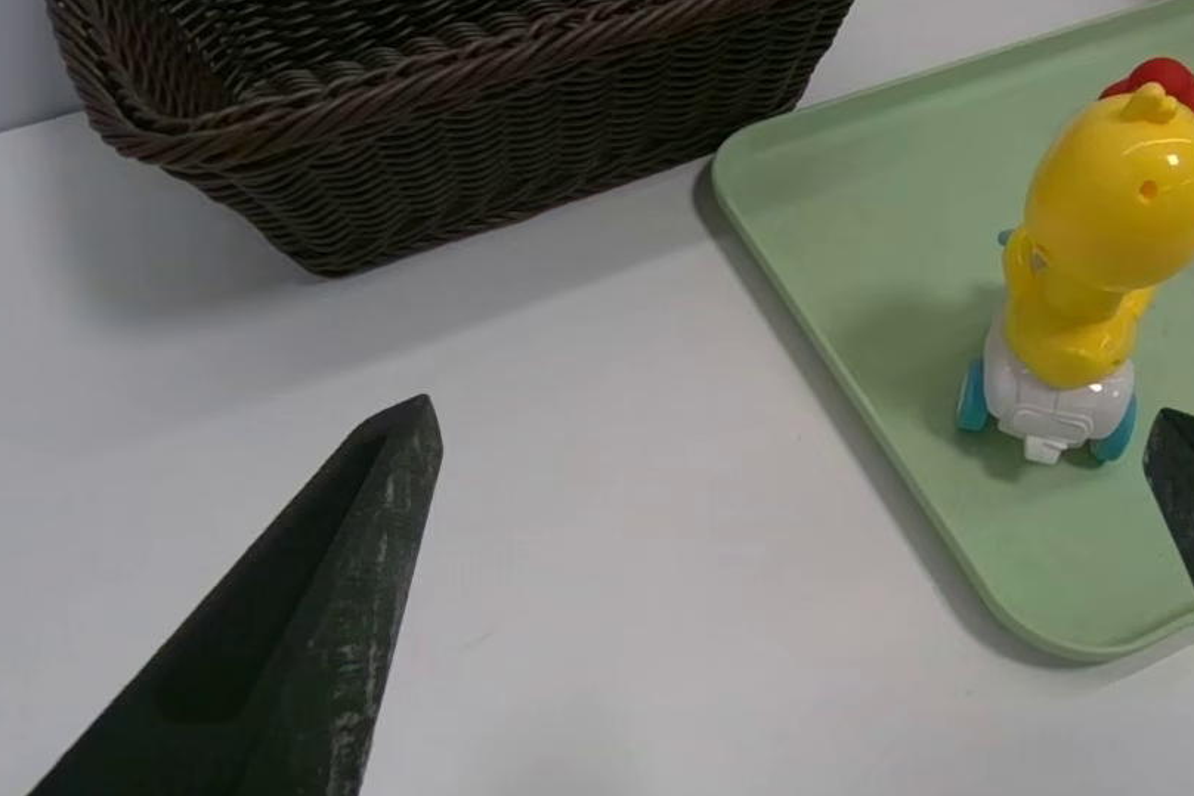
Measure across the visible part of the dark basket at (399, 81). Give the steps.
Physical size ≈ 26.7 cm
Opposite edges: (82, 100), (797, 100)
Size in the image = 797 − 82 = 715 px
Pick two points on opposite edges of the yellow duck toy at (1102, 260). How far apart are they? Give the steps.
Physical size ≈ 4.4 cm
Opposite edges: (1016, 228), (1161, 282)
Size in the image = √((1161 − 1016)² + (282 − 228)²) = 155 px
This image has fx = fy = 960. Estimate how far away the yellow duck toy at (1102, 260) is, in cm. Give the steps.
Depth = focal length × physical size ÷ size in the image = 960 × 4.4 ÷ 155 = 27.3 cm
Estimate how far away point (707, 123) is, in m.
0.40
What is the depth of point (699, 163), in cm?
42.1
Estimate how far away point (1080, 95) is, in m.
0.44
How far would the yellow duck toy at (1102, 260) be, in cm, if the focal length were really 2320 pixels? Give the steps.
Depth = focal length × physical size ÷ size in the image = 2320 × 4.4 ÷ 155 = 65.9 cm
